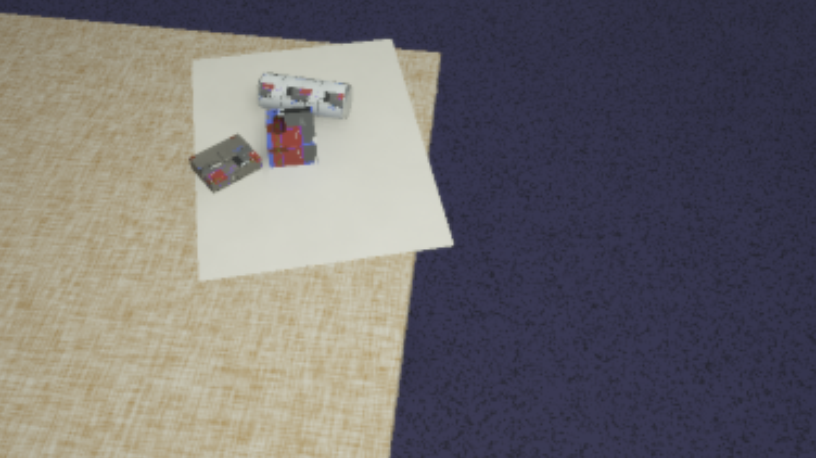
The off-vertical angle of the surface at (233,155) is 89 degrees.
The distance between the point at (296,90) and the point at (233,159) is 5.5 in.
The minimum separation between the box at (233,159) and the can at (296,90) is 2.5 in.
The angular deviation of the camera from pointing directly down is 38 degrees.
